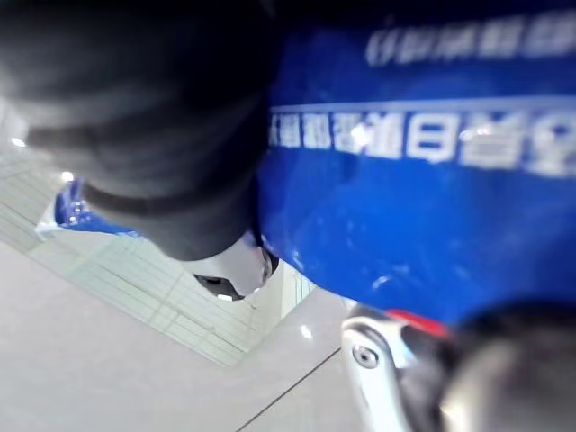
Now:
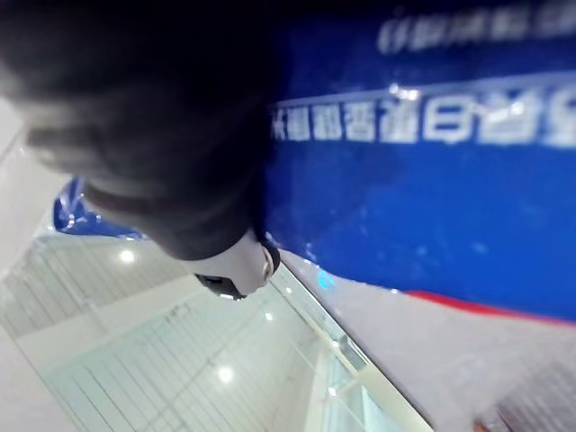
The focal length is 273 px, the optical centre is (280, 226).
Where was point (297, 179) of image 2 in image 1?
moved
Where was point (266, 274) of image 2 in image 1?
on the gripper
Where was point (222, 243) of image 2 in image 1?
on the gripper
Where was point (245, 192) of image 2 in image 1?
on the gripper
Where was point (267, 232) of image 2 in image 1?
on the gripper
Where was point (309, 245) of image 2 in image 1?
on the gripper
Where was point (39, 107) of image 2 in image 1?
on the gripper
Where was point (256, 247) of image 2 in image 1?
on the gripper
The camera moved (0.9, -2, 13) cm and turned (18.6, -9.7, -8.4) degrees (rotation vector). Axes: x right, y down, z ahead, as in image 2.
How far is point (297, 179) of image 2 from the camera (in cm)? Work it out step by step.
In image 1: it moved, so can't triangulate
Estimated depth ≈ 6.5 cm
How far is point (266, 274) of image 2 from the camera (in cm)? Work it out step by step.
In image 1: it moves with the camera, so can't triangulate
Estimated depth ≈ 9.5 cm
